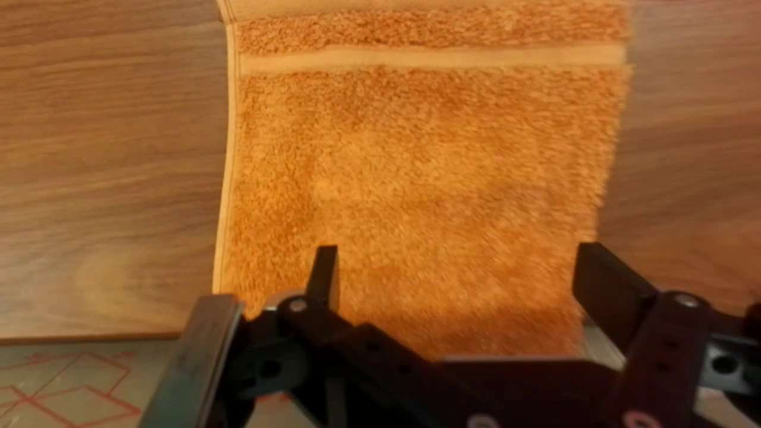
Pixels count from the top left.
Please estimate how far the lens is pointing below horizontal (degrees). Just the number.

82

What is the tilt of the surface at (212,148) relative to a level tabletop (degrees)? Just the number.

0

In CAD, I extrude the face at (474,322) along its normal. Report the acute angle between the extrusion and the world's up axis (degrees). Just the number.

2

